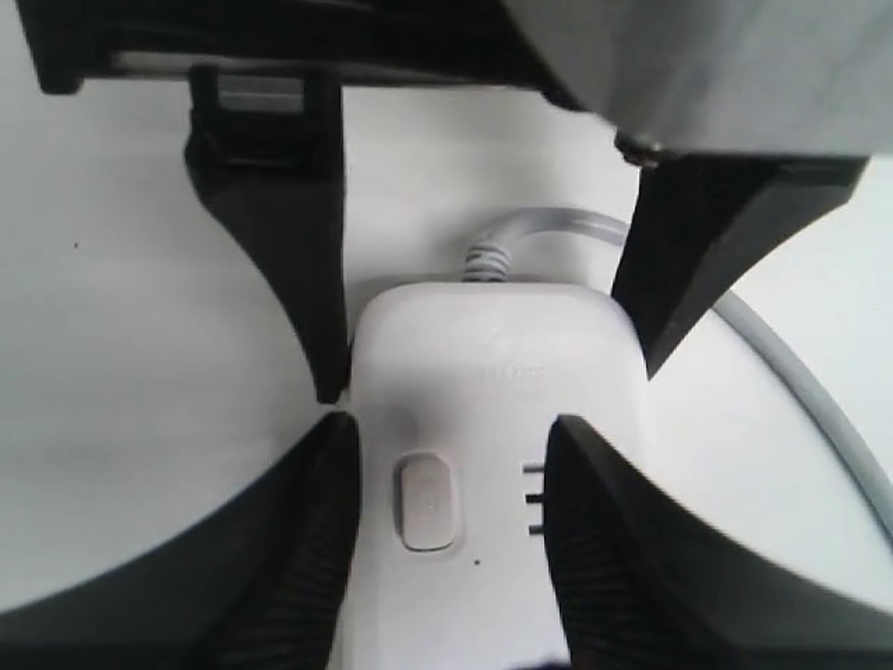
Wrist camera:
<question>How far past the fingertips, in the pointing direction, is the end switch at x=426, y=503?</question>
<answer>Around 0.7 in</answer>
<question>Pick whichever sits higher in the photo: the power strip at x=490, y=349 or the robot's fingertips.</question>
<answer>The power strip at x=490, y=349</answer>
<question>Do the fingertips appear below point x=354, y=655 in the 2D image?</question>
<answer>No</answer>
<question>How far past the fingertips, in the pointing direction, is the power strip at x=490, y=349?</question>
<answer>Around 1.7 in</answer>
